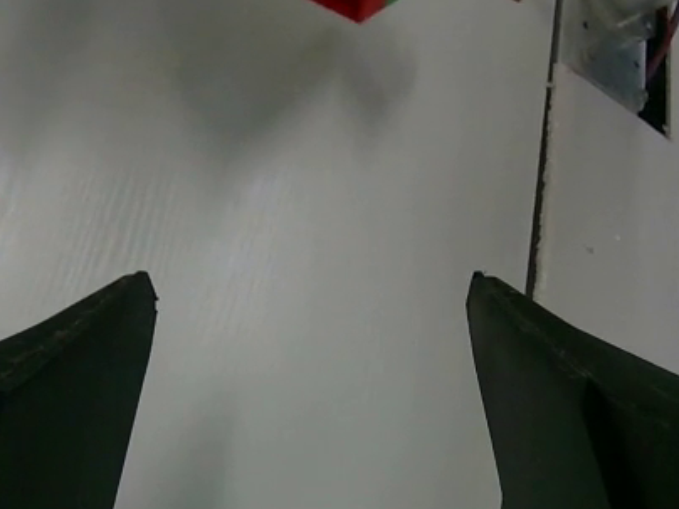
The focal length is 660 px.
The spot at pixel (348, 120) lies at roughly 33cm from the camera.
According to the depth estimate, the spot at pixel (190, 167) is 28cm from the camera.
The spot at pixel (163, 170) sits 28cm from the camera.
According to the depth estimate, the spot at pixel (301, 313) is 30cm from the camera.
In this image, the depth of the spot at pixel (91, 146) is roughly 26cm.
